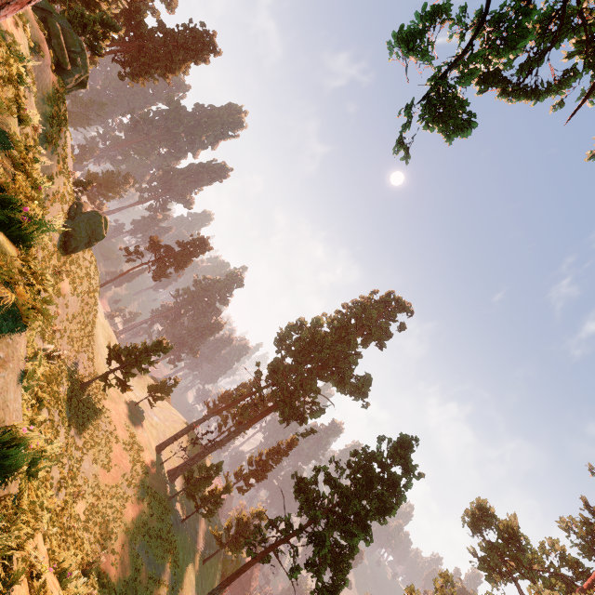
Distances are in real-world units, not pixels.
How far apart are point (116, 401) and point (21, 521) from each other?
1440 inches

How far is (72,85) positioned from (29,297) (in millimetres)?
24426

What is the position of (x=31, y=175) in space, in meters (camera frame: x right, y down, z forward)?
(-4.13, -1.89, 4.61)

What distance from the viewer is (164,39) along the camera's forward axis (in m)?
37.8

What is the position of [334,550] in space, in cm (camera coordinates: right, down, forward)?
(280, 1931, 2267)

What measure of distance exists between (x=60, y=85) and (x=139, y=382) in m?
53.9

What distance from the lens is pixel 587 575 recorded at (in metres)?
35.7

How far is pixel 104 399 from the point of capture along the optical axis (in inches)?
1224

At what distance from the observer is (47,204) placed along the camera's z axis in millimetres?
18656

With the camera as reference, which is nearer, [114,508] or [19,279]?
[19,279]

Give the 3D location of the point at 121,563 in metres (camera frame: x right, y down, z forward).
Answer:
(-13.12, 19.84, 22.16)

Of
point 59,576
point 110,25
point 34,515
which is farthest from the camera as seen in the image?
point 110,25

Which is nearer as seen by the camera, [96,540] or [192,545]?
[96,540]

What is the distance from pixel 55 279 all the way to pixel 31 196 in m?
22.6

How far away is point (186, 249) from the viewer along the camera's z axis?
60344mm

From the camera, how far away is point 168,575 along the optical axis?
2614cm

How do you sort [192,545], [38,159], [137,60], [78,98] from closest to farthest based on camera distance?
1. [38,159]
2. [192,545]
3. [137,60]
4. [78,98]

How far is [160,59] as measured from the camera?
40.6 m

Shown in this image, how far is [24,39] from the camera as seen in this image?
33.8 feet

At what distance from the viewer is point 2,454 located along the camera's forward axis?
8.39 ft

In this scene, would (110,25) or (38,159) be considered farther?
(110,25)

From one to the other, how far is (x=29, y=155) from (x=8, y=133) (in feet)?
3.49

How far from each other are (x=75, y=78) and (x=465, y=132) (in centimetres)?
2336
